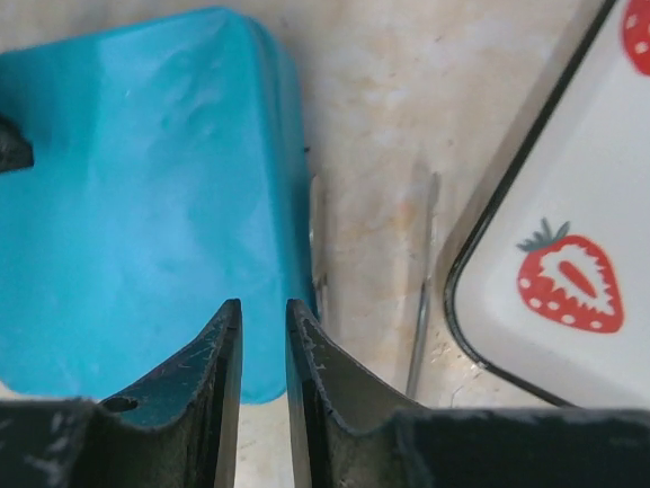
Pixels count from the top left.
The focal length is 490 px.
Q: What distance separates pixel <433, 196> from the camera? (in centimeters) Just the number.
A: 27.6
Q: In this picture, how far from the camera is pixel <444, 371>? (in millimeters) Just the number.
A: 293
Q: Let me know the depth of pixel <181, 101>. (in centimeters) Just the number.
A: 21.4
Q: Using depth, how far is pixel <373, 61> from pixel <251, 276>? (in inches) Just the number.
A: 5.4
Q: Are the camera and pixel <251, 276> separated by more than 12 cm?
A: Yep.
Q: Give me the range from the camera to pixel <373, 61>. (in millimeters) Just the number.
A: 268
